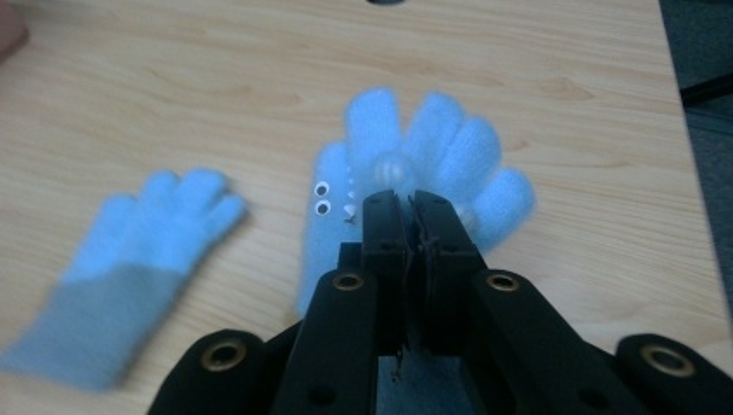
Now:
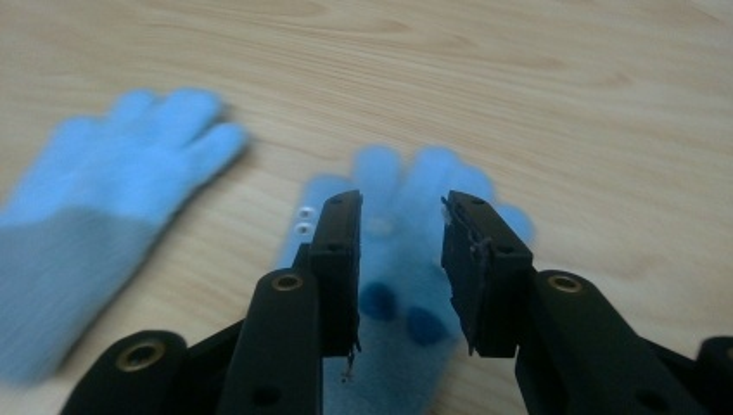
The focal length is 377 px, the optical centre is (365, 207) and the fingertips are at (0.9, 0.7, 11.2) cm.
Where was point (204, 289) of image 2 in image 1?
[224, 319]
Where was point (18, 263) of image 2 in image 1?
[89, 306]
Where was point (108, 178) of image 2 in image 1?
[147, 240]
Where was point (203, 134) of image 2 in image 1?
[214, 203]
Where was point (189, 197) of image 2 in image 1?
[206, 252]
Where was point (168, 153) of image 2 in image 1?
[189, 219]
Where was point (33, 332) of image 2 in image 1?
[107, 353]
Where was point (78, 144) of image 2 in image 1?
[122, 215]
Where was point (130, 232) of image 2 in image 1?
[167, 279]
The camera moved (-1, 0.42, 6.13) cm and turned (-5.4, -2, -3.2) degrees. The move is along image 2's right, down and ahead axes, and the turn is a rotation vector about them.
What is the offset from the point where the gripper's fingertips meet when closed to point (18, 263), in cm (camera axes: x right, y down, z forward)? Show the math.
Same point in image 1: (89, 306)
Lens distortion: small
Without the rotation = (89, 306) rotated by (5.4, 2, 3.2) degrees = (109, 253)
Disparity in x = 109 − 18 = 91 px
Pixels from centre = 109 − 365 = -256 px
Depth = (focal length × move right − pixels from centre × move ahead) / disparity = (377 × (-1) − (-256) × 6.13) / 91 = (-377 − (-1569.28)) / 91 = 1192.28 / 91 = 13.1 cm
Right of the camera ≈ -12.2 cm
Down from the camera ≈ 2.0 cm
From the fingertips = (right, down, depth) − fingertips = (-12.2, 2.0, 13.1) − (0.9, 0.7, 11.2) = (-13.1, 1.3, 1.9) cm
Is that point where the fingertips would close? no
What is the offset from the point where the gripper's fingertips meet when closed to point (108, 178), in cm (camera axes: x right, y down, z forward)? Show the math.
Same point in image 1: (147, 240)
Lens distortion: small
Without the rotation = (147, 240) rotated by (5.4, 2, 3.2) degrees = (164, 193)
Disparity in x = 164 − 108 = 56 px
Pixels from centre = 164 − 365 = -201 px
Depth = (focal length × move right − pixels from centre × move ahead) / disparity = (377 × (-1) − (-201) × 6.13) / 56 = (-377 − (-1232.13)) / 56 = 855.13 / 56 = 15.3 cm
Right of the camera ≈ -10.6 cm
Down from the camera ≈ -1.1 cm
From the fingertips = (right, down, depth) − fingertips = (-10.6, -1.1, 15.3) − (0.9, 0.7, 11.2) = (-11.5, -1.8, 4.1) cm
Is that point where the fingertips would close? no
